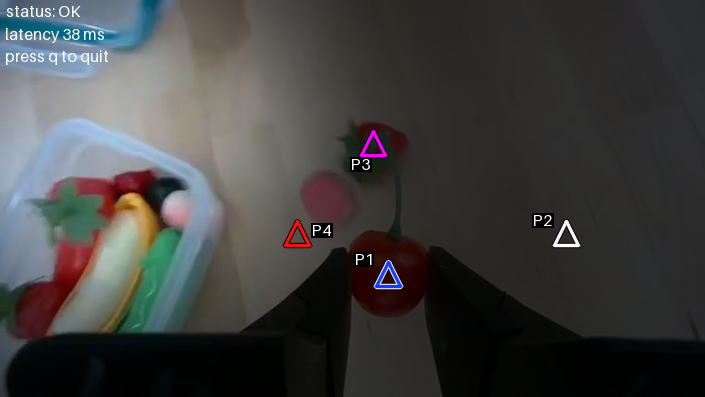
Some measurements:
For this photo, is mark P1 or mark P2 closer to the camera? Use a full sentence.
Mark P1 and mark P2 differ in depth, and the closer of them is mark P1.

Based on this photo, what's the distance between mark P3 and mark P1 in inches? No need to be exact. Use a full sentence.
distance from mark P3 to mark P1 is roughly 5 in

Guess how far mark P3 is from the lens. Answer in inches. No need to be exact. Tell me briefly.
The camera is separated from mark P3 by 8 in.

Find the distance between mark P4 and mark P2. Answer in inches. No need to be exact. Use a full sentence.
The direct distance between mark P4 and mark P2 works out to 6 in.

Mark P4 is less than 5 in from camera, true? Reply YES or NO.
NO

